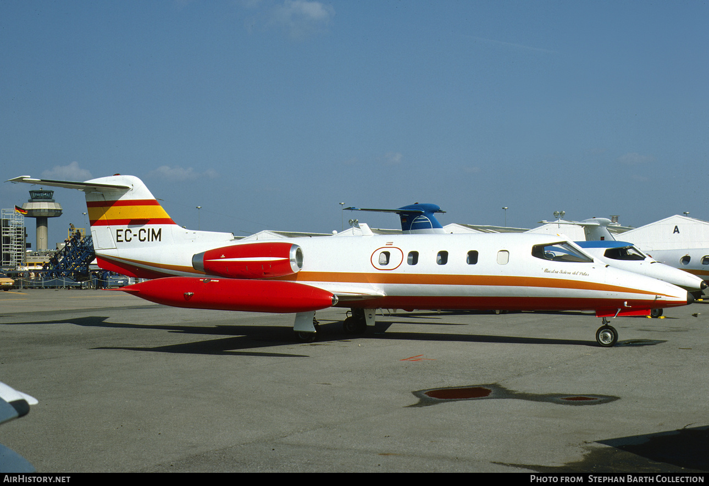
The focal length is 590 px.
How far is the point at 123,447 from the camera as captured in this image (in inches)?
233

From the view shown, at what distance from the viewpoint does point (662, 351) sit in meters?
12.2

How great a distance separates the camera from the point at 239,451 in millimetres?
5738

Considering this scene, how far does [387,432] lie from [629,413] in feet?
9.84

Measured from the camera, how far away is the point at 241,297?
13.1 meters

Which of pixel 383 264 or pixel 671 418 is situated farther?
pixel 383 264

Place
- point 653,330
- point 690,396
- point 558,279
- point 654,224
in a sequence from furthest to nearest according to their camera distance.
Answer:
point 654,224, point 653,330, point 558,279, point 690,396

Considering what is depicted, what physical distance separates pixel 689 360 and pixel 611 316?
235 centimetres

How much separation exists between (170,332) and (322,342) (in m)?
5.11

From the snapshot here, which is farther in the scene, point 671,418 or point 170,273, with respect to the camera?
point 170,273

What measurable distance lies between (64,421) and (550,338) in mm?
11274

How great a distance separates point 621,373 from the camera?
32.0 feet

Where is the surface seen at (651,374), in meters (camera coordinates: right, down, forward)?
(4.84, 2.14, 9.63)

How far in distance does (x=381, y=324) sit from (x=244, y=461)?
1342 cm

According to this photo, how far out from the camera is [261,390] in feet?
28.7

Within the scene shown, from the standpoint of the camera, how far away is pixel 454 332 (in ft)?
53.4

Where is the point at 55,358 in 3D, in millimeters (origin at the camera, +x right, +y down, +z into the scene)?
(-6155, 2368, 12141)

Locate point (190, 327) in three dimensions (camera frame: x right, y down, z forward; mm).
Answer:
(-5150, 2648, 18531)

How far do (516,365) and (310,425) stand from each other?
5265mm

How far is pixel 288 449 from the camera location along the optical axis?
5762mm

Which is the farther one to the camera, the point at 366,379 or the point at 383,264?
the point at 383,264

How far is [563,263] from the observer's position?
1319 cm

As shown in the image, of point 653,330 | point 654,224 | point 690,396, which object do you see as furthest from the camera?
point 654,224
